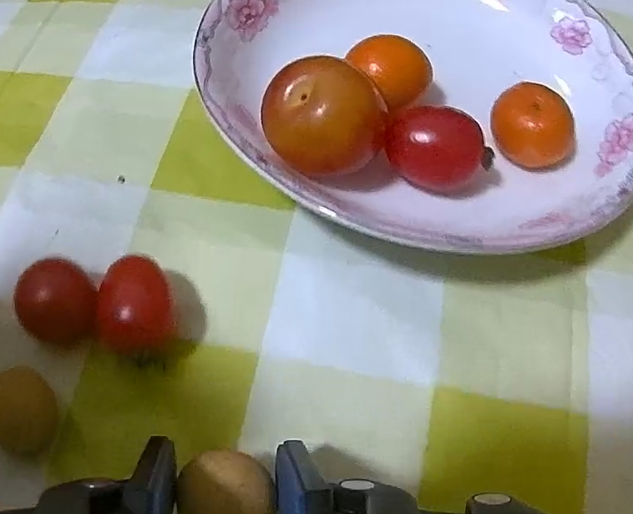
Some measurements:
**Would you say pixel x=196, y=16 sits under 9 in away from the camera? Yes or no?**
no

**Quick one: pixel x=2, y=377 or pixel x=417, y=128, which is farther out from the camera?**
pixel x=417, y=128

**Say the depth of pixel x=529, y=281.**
8.4 in

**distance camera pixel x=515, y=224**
8.2 in

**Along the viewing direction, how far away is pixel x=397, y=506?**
3.6 in

